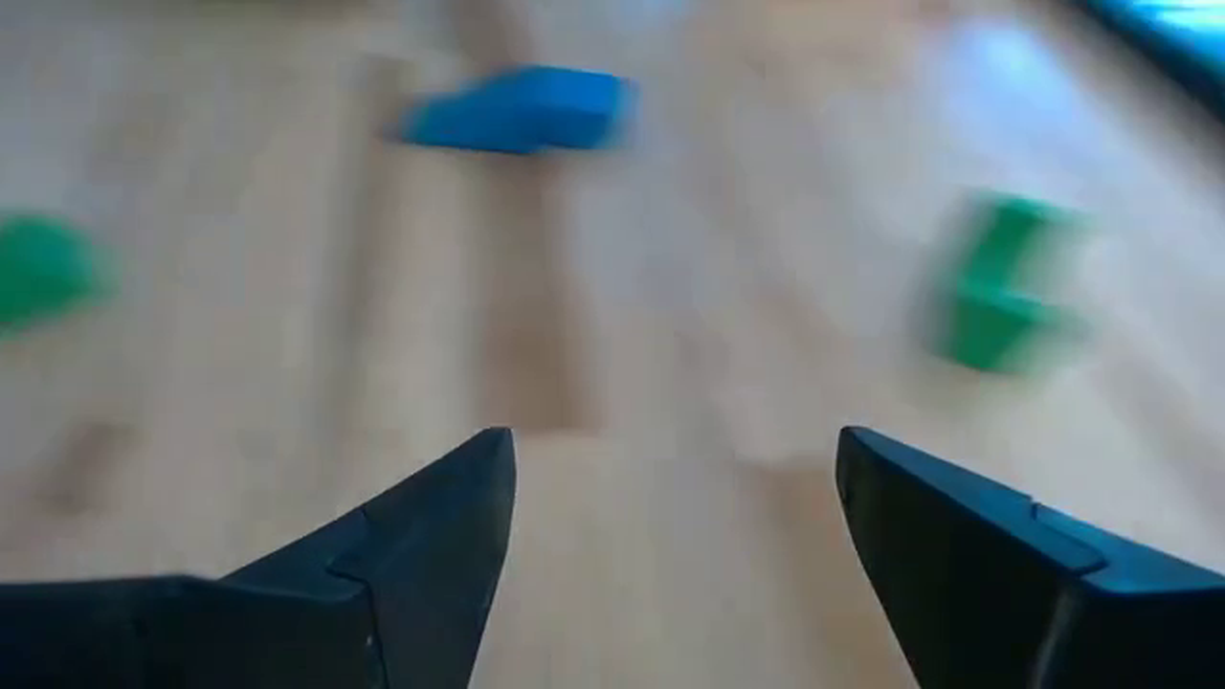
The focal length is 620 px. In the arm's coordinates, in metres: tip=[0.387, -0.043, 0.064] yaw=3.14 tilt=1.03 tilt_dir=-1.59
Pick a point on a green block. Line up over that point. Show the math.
Green block: pixel (48, 257)
Where the gripper would land: (658, 587)
Gap right in the image ≈ -0.204 m
Gap up in the image ≈ 0.100 m
Image right, in the arm's axes = (cos(yaw), sin(yaw)) = (cos(3.14), sin(3.14)) = (-1.000, 0.002)
Image up, in the arm's axes = (-sin(yaw), cos(yaw)) = (-0.002, -1.000)
Move = gap right × image right + gap up × image up = -0.204 × (-1.000, 0.002) + 0.100 × (-0.002, -1.000) = (0.204, -0.100) m
Target = tip + move = (0.387, -0.043) + (0.204, -0.100) = (0.591, -0.143) m
Length of the move = √(0.204² + (-0.100)²) = 0.227 m
Lined up already (within 0.02 m)? 0.227 ≥ 0.02, so no
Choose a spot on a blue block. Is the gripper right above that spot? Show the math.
Blue block: pixel (538, 106)
Where the gripper would land: (658, 587)
Gap right in the image ≈ -0.046 m
Gap up in the image ≈ 0.189 m
Image right, in the arm's axes = (cos(yaw), sin(yaw)) = (cos(3.14), sin(3.14)) = (-1.000, 0.002)
Image up, in the arm's axes = (-sin(yaw), cos(yaw)) = (-0.002, -1.000)
Move = gap right × image right + gap up × image up = -0.046 × (-1.000, 0.002) + 0.189 × (-0.002, -1.000) = (0.046, -0.189) m
Target = tip + move = (0.387, -0.043) + (0.046, -0.189) = (0.433, -0.232) m
Length of the move = √(0.046² + (-0.189)²) = 0.195 m
Lined up (within 0.02 m)? 0.195 ≥ 0.02, so no
